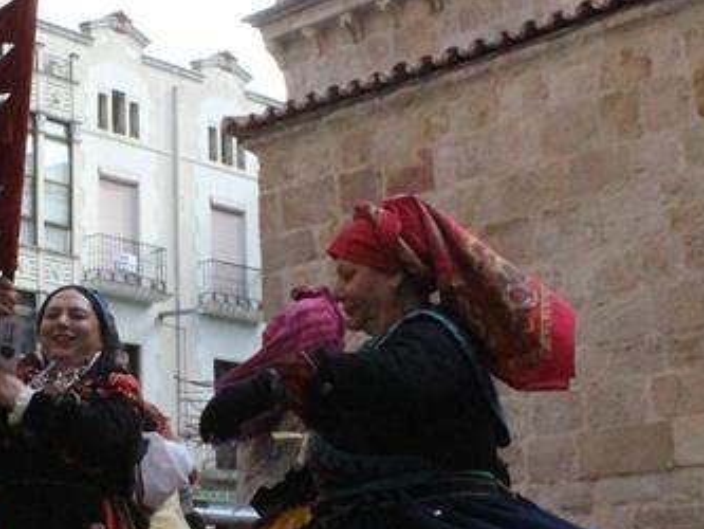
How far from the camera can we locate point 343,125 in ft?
38.5

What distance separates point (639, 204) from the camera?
33.1 ft

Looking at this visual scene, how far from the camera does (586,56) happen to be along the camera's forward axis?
1050 centimetres

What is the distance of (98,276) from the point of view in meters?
34.8

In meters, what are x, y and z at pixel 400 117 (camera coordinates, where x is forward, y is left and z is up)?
(11.45, -0.32, 0.98)

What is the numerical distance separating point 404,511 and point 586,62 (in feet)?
24.7

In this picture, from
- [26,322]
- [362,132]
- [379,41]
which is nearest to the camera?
[26,322]

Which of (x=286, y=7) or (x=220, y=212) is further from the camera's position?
(x=220, y=212)

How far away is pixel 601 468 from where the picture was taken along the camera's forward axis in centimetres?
1003

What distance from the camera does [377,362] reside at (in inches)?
128

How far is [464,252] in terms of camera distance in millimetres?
3499

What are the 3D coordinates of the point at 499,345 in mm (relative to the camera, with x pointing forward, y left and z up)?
(3487, -300, -167)

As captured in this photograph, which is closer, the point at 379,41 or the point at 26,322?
the point at 26,322

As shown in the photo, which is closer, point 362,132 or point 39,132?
point 362,132

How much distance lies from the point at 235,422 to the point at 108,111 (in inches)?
1324

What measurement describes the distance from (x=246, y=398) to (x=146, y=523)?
0.97 m

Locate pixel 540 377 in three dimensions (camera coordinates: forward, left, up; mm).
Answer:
(3550, -387, -236)

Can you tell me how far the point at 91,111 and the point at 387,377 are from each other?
33868mm

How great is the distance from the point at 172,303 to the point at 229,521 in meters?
22.5

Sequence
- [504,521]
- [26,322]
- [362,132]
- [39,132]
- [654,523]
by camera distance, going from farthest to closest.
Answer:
[39,132] → [362,132] → [654,523] → [26,322] → [504,521]

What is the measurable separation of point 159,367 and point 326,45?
19.1 metres

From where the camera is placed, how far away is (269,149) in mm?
12163

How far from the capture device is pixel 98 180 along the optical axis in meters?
36.2
